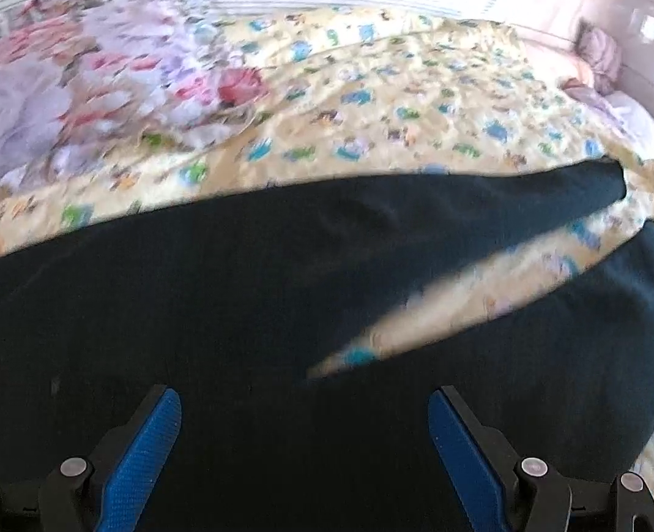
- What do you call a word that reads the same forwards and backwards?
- It is called a palindrome.
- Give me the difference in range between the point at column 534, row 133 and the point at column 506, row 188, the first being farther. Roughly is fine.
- Roughly 4 in farther from the camera.
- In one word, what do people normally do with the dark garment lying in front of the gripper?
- Wear
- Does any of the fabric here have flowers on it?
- Yes, the pink and purple one.
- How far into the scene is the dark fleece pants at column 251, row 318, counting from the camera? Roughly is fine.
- Maybe 8 in.
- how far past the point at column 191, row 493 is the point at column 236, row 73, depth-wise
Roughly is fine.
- I'd say 9 in.
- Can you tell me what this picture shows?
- A pair of dark pants lies spread out on a pale yellow patterned sheet, with two blue-padded gripper fingers in the foreground and floral fabric behind.
